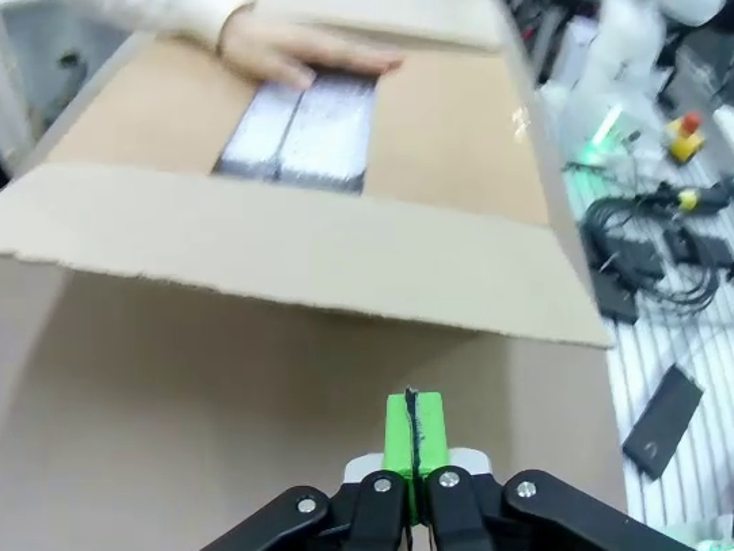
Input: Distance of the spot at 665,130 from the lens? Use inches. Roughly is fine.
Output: 32 in
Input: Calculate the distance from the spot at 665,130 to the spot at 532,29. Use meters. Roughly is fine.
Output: 1.59 m
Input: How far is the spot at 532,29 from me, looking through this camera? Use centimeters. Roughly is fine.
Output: 210 cm
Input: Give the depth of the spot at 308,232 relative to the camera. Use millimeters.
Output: 233 mm
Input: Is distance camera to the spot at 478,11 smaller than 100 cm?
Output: yes
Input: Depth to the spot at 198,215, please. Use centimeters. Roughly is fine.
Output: 23 cm
